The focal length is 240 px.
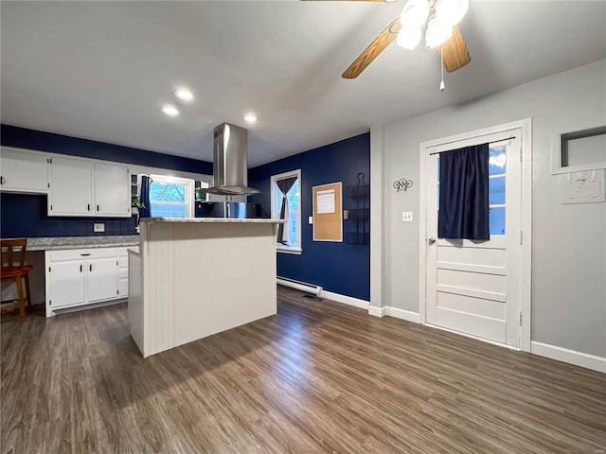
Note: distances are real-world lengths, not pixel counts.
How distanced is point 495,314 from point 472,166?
1549mm

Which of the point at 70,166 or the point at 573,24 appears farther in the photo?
the point at 70,166

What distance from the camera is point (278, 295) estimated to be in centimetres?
418

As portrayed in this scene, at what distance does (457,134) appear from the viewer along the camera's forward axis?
2.70m

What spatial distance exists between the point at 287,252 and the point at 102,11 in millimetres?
3964

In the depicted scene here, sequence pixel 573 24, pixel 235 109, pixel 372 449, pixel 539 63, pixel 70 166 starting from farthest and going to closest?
pixel 70 166 > pixel 235 109 > pixel 539 63 > pixel 573 24 > pixel 372 449

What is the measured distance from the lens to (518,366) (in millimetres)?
2066

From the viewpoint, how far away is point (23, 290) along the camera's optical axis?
10.7 ft

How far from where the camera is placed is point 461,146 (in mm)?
2688

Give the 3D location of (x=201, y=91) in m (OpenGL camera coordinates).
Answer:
(-1.03, 1.37, -2.45)

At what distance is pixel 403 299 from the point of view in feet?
10.3

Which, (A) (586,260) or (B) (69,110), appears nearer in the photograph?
(A) (586,260)

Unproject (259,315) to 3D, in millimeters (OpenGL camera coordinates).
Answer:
(-548, -1127, -3082)

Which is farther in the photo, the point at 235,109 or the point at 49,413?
the point at 235,109

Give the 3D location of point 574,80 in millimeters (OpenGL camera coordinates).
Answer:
(2337, 1260, -2086)

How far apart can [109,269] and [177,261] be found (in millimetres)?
1996

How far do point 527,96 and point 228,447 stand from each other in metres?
3.64

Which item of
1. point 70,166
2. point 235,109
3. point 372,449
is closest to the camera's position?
point 372,449

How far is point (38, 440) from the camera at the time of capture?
1333 mm

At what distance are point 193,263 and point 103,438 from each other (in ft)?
4.60

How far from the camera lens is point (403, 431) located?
4.64ft

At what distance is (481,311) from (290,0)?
319 cm

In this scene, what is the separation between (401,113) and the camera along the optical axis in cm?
296
